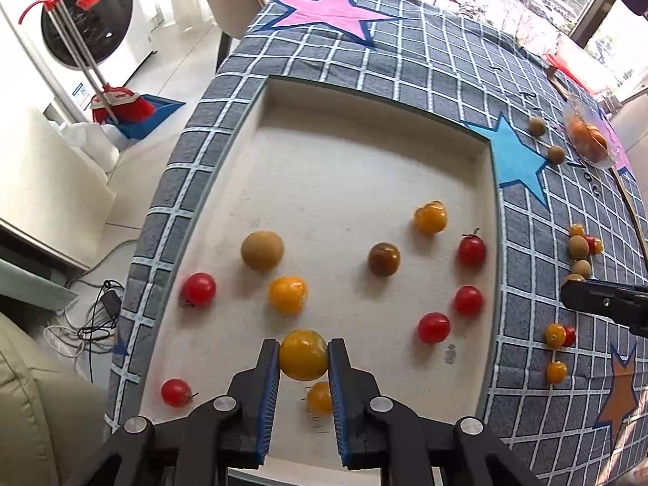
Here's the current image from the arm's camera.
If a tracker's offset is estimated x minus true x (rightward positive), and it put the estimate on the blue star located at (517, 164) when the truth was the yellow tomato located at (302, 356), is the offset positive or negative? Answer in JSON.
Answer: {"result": "positive"}
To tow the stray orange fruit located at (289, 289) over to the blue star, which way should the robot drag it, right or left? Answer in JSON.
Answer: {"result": "right"}
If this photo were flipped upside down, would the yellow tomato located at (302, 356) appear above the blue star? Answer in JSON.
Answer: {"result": "yes"}
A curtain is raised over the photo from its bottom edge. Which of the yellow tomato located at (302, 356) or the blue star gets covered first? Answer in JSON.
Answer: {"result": "the yellow tomato"}
